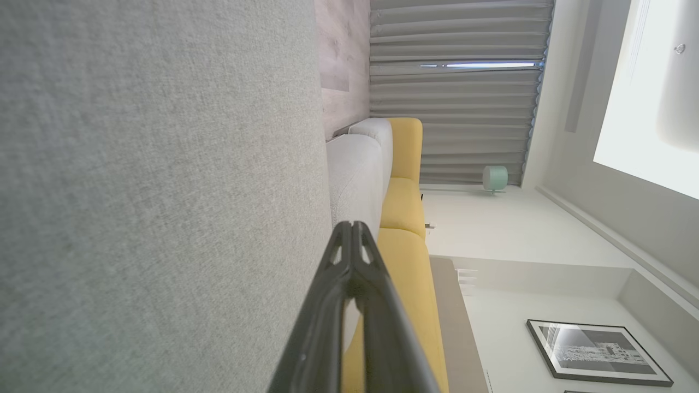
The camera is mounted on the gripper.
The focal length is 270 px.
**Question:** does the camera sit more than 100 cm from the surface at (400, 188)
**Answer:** Yes

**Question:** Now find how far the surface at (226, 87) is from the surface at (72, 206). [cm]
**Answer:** 9.9 cm

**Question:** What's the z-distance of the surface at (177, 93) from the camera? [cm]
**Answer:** 12.0 cm

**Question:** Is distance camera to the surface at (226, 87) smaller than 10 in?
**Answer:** Yes

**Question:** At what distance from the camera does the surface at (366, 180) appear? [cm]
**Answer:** 95.2 cm

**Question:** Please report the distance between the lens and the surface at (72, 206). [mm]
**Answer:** 84 mm

